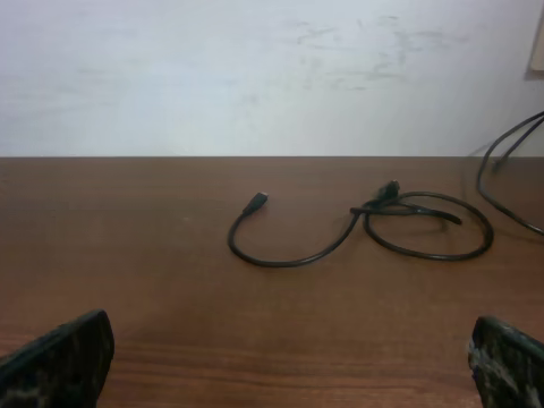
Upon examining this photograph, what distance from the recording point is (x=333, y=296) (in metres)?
0.342

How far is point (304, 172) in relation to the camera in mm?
578

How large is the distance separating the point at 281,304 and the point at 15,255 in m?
0.312

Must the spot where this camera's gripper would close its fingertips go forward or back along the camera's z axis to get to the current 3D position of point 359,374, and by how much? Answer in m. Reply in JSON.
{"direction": "forward", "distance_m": 0.176}

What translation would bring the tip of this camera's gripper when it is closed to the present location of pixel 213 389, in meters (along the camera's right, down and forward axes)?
(-0.048, 0.100, 0.175)

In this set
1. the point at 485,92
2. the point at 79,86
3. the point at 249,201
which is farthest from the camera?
the point at 79,86

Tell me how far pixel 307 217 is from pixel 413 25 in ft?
1.050

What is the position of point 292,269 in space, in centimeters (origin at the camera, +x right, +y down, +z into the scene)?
(2.2, 6.7, 38.0)

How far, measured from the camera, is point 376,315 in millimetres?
318

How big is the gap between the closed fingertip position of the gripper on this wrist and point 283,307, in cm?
24.8

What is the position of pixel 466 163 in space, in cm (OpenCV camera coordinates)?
(31.7, -6.6, 58.0)

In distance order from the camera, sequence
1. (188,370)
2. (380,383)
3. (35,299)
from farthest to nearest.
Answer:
(35,299) → (188,370) → (380,383)

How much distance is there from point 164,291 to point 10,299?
147 millimetres

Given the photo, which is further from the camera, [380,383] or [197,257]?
[197,257]

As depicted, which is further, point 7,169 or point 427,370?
point 7,169

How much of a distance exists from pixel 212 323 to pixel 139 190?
11.60 inches

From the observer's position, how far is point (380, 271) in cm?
36.9

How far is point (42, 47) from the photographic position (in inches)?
23.14

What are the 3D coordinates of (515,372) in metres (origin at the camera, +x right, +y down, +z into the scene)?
(0.052, 0.036, 0.075)

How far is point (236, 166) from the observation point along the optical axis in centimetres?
61.2

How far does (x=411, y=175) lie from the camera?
55.3cm

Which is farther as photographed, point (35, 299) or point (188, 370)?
point (35, 299)

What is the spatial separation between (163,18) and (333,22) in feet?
0.821

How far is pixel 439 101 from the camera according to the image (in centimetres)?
56.3

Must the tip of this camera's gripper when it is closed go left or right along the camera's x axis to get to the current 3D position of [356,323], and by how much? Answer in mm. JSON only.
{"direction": "right", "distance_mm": 67}

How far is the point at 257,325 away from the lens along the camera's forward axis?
31.8 cm
